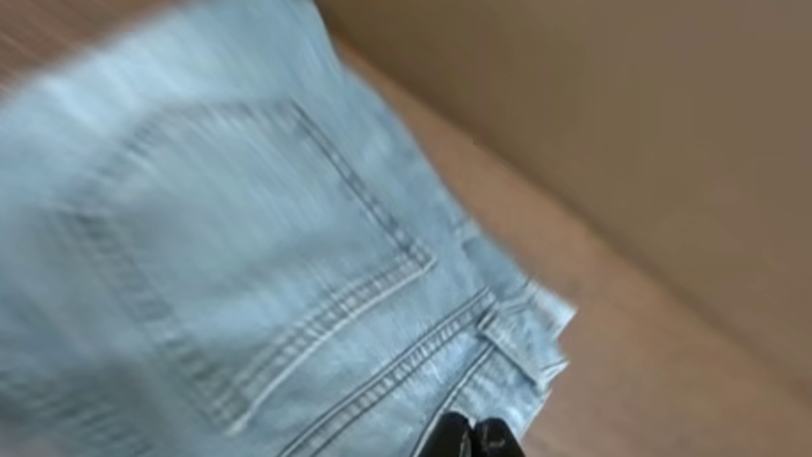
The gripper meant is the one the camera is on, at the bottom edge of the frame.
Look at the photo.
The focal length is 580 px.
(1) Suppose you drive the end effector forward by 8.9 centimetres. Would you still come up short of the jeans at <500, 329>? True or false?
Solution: True
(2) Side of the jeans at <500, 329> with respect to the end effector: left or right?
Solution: Right
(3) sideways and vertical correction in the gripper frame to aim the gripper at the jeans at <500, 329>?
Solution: Right: 1.3 centimetres, down: 11.1 centimetres
